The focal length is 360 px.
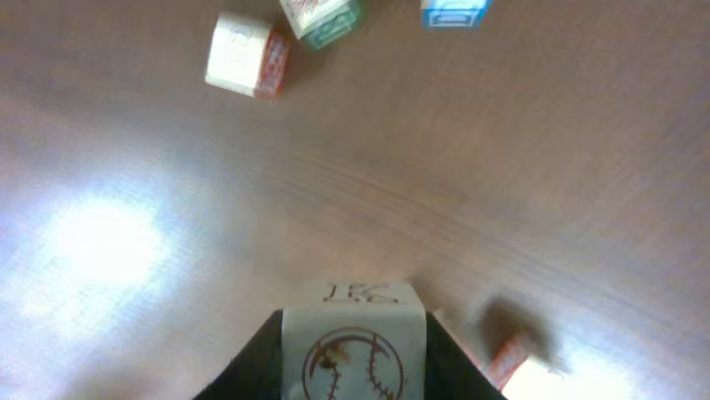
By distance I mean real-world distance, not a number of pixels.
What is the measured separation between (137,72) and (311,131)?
0.129 metres

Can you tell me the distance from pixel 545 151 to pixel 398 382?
169 millimetres

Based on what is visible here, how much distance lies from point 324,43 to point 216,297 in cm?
18.3

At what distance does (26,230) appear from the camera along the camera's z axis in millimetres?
280

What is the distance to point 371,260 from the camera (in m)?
0.225

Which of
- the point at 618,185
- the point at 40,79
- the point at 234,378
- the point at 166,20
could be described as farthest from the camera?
the point at 40,79

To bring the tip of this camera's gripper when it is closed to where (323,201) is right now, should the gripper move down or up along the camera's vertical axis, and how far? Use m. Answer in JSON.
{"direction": "up", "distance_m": 0.033}

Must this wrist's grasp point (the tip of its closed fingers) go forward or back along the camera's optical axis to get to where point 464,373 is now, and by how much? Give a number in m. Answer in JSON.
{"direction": "back", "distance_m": 0.032}

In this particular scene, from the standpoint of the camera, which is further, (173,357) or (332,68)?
(173,357)

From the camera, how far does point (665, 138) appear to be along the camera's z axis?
18.4 cm

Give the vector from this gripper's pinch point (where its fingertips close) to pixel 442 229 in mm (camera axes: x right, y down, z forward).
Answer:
(54, -17, 119)

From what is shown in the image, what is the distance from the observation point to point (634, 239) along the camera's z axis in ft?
0.634

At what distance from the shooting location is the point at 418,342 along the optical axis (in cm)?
7.4

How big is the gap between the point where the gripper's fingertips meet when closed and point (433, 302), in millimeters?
139

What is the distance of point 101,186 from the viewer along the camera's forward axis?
25.9 cm

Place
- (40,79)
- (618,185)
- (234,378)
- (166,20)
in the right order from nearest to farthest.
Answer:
(234,378), (618,185), (166,20), (40,79)

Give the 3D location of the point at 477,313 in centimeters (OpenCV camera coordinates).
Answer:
(7.6, 6.9, 21.6)

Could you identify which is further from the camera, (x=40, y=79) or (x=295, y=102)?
(x=40, y=79)

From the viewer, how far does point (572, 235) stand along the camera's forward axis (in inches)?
7.85

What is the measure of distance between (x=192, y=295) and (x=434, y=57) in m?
0.225

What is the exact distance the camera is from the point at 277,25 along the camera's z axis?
8.56 inches

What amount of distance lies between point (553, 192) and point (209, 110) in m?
0.215

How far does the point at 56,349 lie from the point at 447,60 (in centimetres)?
36.9

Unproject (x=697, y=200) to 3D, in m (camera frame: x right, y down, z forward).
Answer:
(0.179, 0.001, 0.185)

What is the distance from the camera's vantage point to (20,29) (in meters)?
0.255

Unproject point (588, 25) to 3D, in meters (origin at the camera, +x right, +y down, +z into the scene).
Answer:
(0.123, -0.090, 0.184)

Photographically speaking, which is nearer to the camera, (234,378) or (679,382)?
(234,378)
